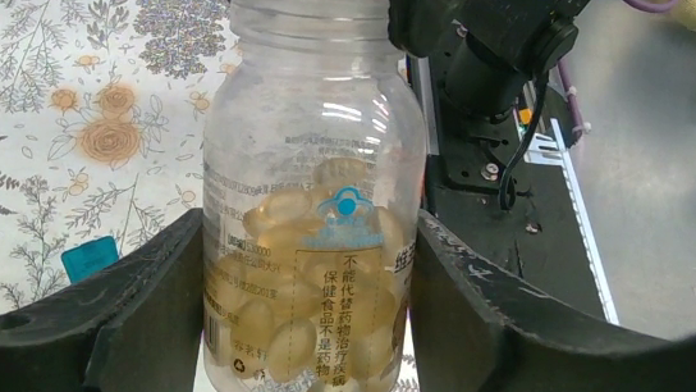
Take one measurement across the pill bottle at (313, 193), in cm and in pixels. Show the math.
True size ≈ 4.6 cm
Edges: (203, 180), (418, 206)
Size in the image = √((418 - 203)² + (206 - 180)²) = 217 px
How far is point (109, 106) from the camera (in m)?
0.430
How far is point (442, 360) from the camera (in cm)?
10.3
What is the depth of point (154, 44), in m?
0.481
